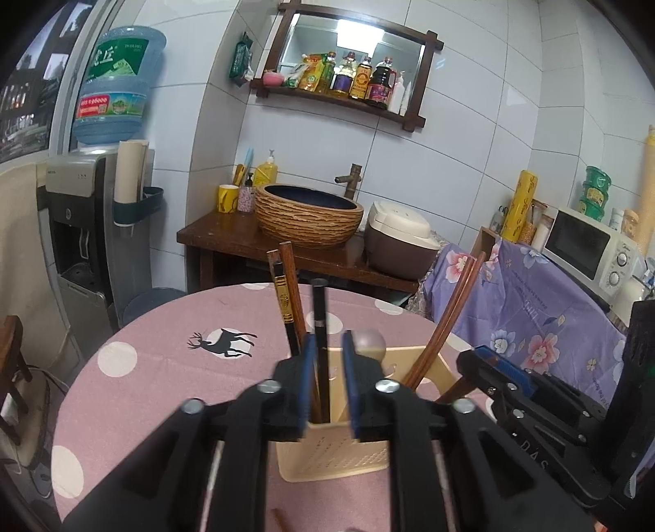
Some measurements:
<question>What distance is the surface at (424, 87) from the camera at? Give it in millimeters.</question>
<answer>Around 823 millimeters.</answer>
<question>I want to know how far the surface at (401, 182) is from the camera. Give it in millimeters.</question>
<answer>Close to 1065 millimeters.</answer>
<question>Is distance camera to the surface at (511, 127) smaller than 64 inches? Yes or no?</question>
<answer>yes</answer>
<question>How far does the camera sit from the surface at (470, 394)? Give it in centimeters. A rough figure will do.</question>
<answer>Roughly 36 centimeters.</answer>
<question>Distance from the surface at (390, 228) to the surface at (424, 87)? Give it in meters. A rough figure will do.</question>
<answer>About 0.76 meters apart.</answer>
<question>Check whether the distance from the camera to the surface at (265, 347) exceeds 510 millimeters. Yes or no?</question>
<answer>no</answer>
